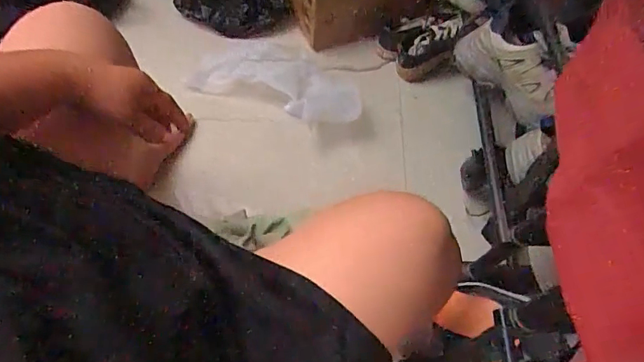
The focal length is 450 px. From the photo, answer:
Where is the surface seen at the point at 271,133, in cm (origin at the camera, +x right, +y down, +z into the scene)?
(-10.5, -10.0, 93.9)

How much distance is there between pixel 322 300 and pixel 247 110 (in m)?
0.694

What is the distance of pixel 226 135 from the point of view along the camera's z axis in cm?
96.5

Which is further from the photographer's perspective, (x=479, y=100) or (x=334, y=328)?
(x=479, y=100)

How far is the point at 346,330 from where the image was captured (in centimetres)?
36.4

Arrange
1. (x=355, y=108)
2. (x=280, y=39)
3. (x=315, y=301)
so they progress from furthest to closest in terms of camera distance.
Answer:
(x=280, y=39) > (x=355, y=108) > (x=315, y=301)

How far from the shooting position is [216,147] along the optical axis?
3.138 feet

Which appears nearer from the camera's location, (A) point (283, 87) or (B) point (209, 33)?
(A) point (283, 87)

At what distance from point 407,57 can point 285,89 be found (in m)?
0.290

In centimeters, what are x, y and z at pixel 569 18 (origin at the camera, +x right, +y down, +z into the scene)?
(33.4, -21.9, 60.9)

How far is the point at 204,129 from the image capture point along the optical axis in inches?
38.54

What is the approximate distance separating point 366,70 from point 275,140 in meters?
0.316

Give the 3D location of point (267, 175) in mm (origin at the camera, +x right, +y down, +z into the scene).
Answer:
(-117, -12, 967)

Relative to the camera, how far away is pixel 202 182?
974 millimetres

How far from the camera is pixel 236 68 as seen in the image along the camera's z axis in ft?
3.383

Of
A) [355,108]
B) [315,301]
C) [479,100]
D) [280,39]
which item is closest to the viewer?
[315,301]

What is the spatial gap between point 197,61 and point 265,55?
163mm

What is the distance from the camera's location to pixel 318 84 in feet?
3.127

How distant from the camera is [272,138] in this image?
3.056 feet

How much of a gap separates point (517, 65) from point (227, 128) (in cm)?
58.2

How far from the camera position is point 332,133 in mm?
927

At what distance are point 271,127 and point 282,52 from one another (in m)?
0.198
